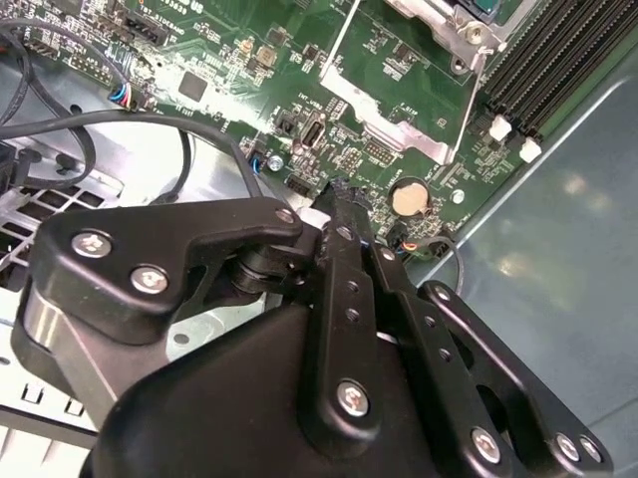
How much distance separates the camera from point column 115, row 168?
=> 22.0 centimetres.
Tell me the distance from the viewpoint to point column 319, row 46.
=> 17.6 centimetres.
distance camera point column 45, row 431
=> 19.0 centimetres.
Estimate the camera's range to point column 63, row 182.
=> 19.9 centimetres.
Report the point-to-point distance between point column 346, row 25 and point column 431, row 237.
=> 11.6 centimetres.
I want to know how far point column 115, row 168 is from point column 403, row 387.
=> 20.3 centimetres.
Estimate the real-world distance between point column 63, row 182 and point column 45, row 431.
=> 12.3 centimetres.
